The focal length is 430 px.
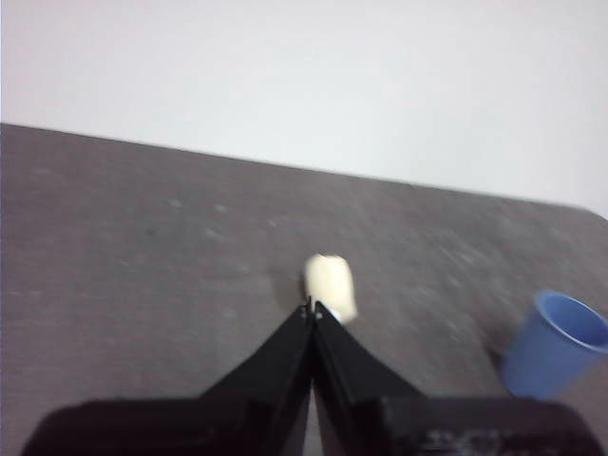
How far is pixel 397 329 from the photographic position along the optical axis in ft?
1.711

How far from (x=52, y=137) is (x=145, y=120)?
142 mm

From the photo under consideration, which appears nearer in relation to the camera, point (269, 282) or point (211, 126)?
point (269, 282)

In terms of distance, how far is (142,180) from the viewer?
650 millimetres

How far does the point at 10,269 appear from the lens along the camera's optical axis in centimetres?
43.7

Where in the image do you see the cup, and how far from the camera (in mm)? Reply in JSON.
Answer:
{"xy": [558, 345], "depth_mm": 417}

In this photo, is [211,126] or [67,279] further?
[211,126]

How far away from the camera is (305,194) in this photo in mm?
761

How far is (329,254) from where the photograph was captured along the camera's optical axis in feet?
2.029

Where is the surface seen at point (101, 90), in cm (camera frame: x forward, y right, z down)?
(68.0, -33.0, -21.7)

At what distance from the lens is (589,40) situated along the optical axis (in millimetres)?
802

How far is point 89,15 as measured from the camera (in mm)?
615

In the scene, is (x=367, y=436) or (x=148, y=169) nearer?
(x=367, y=436)

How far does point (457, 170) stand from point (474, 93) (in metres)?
0.170

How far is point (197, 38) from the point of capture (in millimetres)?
662

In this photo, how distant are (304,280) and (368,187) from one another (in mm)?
361

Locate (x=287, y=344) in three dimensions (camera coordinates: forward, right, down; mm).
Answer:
(101, -6, 27)

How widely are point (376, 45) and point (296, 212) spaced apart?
1.026 feet
